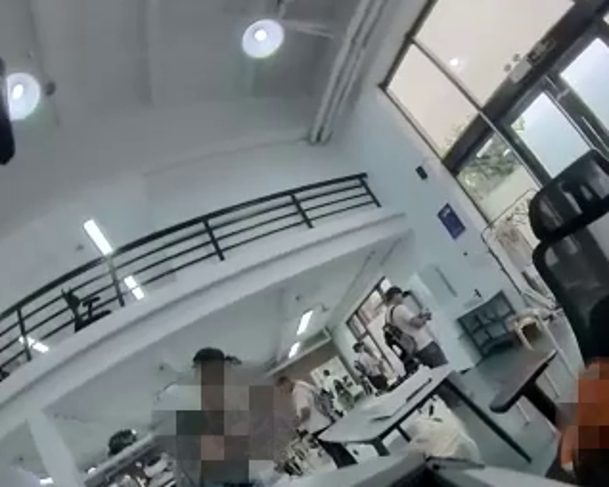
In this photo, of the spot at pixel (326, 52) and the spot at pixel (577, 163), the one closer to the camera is the spot at pixel (577, 163).
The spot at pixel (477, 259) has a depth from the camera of 3.35 m.
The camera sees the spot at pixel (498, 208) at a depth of 3.22 m.
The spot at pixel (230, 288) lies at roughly 3.55 m from the camera.
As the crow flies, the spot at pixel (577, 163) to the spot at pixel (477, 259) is 3.17 m.
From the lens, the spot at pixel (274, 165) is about 5.04 m away.
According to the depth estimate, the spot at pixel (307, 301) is 5.44 m from the camera.
